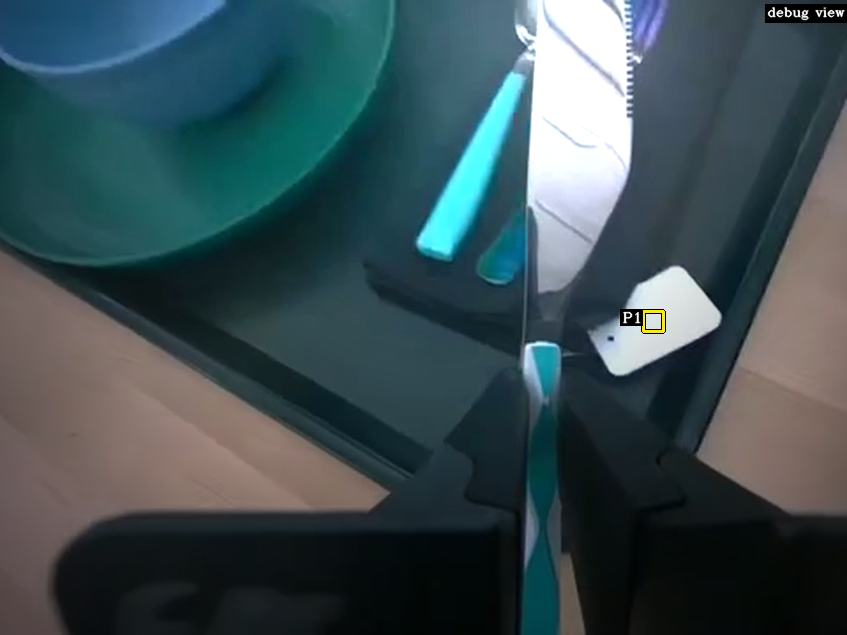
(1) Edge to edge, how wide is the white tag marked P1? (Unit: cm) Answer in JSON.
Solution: {"answer_cm": 3.0}
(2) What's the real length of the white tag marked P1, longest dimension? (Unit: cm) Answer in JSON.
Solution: {"answer_cm": 4.7}
